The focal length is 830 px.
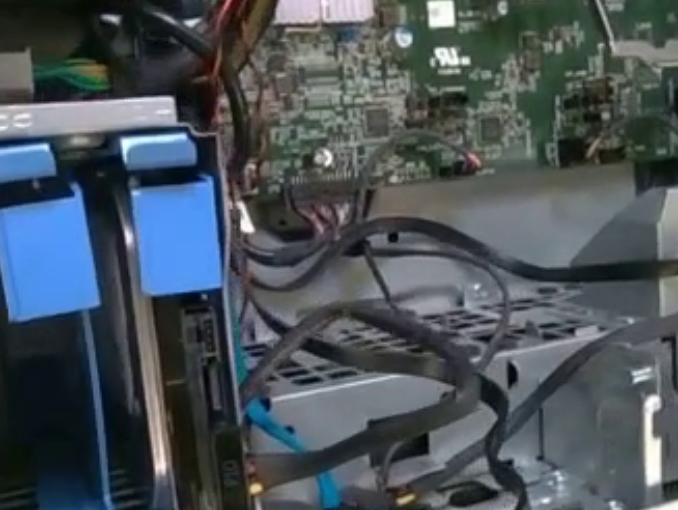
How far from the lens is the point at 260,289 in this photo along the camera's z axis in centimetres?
35.9

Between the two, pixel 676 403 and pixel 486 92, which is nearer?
pixel 676 403

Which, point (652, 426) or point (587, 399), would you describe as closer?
point (652, 426)

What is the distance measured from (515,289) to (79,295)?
0.25 m

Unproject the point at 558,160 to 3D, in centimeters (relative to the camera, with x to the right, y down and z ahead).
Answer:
(10.6, -4.6, 40.5)

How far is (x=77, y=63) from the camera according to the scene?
0.846 feet

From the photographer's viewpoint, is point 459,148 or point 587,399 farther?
point 459,148

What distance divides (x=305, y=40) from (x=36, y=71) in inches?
5.44

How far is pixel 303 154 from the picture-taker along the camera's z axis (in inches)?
13.79

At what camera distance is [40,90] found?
24.6 cm

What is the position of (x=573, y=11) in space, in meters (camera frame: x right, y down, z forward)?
(0.111, -0.116, 0.400)

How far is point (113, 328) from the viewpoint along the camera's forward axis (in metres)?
0.22

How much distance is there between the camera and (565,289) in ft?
1.26

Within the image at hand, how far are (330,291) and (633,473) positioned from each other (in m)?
0.16

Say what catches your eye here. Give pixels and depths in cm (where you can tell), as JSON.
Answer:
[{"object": "thin blue wire", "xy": [330, 494]}, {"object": "green circuit board", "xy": [473, 25], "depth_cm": 37.9}]

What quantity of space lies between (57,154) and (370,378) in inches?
5.43

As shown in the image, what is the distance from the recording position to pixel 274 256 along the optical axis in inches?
13.51

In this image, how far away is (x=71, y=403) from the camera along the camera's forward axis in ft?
1.05
